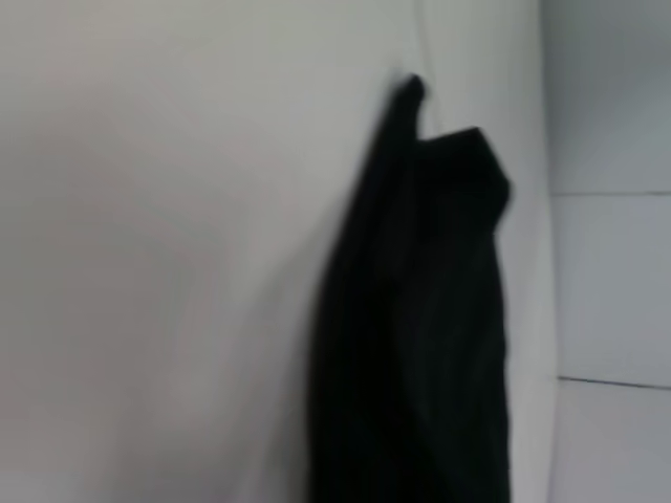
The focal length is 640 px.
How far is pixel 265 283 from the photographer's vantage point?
0.184m

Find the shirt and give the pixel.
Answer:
[419,335]

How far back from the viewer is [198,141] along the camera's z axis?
0.153m

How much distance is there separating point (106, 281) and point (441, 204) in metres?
0.199

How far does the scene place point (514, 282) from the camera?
66.0cm

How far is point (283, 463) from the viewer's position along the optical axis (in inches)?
7.68

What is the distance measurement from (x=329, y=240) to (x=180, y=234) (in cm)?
8.9

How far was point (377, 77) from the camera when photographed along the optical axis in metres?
0.275

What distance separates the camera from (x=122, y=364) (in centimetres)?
12.8

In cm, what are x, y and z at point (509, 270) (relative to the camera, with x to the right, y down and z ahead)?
(17.5, 1.5, 62.3)

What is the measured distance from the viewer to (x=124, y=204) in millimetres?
129

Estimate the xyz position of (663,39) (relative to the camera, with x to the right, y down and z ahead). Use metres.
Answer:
(0.431, -0.280, 0.831)

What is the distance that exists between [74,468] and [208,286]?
53mm

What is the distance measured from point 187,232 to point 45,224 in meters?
0.041

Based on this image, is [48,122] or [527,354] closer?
[48,122]

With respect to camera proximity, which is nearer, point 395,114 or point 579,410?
point 395,114

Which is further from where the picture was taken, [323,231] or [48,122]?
[323,231]

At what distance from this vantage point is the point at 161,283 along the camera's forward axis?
140 mm
